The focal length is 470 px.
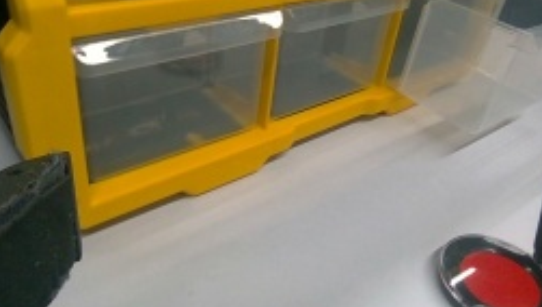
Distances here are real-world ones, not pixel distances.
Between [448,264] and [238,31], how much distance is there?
168mm

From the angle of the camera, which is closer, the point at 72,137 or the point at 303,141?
the point at 72,137

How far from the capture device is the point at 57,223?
7.7 cm

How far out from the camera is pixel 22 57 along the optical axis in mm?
183

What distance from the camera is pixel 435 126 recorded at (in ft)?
1.282

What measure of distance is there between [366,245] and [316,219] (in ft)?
0.108

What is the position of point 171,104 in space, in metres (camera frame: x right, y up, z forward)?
(-0.055, 0.027, 0.258)

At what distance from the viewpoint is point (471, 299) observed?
0.779 feet

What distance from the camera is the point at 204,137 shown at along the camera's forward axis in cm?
28.6

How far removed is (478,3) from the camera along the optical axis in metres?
0.376

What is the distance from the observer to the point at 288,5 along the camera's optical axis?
10.42 inches

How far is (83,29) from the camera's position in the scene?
0.642 feet

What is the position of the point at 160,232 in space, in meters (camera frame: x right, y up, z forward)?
(-0.062, -0.044, 0.263)

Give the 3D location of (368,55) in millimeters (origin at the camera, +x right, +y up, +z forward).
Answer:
(73, 74, 353)

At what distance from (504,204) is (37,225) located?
0.312 m

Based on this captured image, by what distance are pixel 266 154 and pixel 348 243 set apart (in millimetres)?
80

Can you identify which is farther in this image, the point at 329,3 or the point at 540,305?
the point at 329,3

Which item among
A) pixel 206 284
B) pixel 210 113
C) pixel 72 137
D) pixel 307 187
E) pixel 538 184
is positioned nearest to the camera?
pixel 72 137

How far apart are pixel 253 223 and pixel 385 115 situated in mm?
176

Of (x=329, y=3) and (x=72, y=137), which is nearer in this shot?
(x=72, y=137)

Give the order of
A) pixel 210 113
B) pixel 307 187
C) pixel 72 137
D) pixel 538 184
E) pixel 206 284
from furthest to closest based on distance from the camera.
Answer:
pixel 538 184 > pixel 307 187 > pixel 210 113 > pixel 206 284 > pixel 72 137

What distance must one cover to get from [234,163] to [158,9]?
0.112m

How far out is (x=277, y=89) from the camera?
306 millimetres
